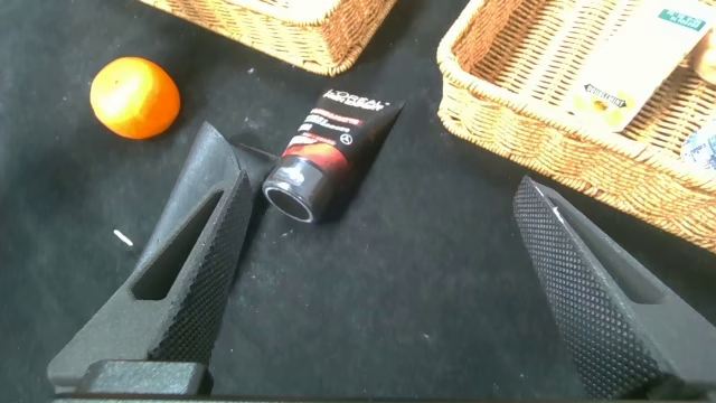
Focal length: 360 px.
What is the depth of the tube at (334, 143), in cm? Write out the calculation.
True size: about 12.3 cm
Endpoints: (285, 213), (367, 97)
Apparent size = sqrt((367 - 285)^2 + (213 - 97)^2) = 142 px
Depth = focal length * true size / apparent size = 360 * 12.3 / 142 = 31.2 cm
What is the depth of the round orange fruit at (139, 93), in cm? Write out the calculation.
True size: about 7.1 cm
Endpoints: (107, 126), (163, 70)
Apparent size = sqrt((163 - 107)^2 + (126 - 70)^2) = 79 px
Depth = focal length * true size / apparent size = 360 * 7.1 / 79 = 32.4 cm
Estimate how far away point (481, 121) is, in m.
0.26
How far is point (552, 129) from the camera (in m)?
0.22
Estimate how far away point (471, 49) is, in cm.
27.1
